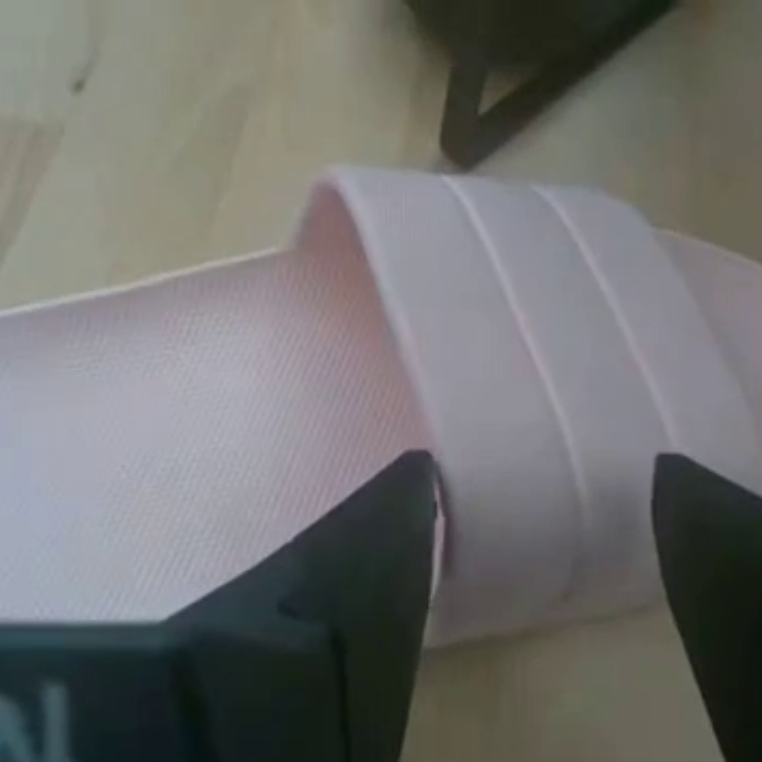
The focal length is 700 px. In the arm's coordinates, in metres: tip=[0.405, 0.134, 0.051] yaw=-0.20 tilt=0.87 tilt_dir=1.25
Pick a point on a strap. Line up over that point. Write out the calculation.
Strap: pixel (556, 343)
Going straight down, the gripper lands at: (549, 502)
Gap right in the image ~ 0.002 m
Gap up in the image ~ 0.027 m
Image right, in the arm's axes = (cos(yaw), sin(yaw)) = (cos(-0.20), sin(-0.20)) = (0.980, -0.199)
Image up, in the arm's axes = (-sin(yaw), cos(yaw)) = (0.199, 0.980)
Move = gap right * image right + gap up * image up = 0.002 * (0.980, -0.199) + 0.027 * (0.199, 0.980) = (0.007, 0.026) m
Goal = tip + move = (0.405, 0.134) + (0.007, 0.026) = (0.412, 0.160) m
Distance to move = sqrt(0.007**2 + 0.026**2) = 0.027 m
Already lined up (within 0.02 m)? 0.027 >= 0.02, so no
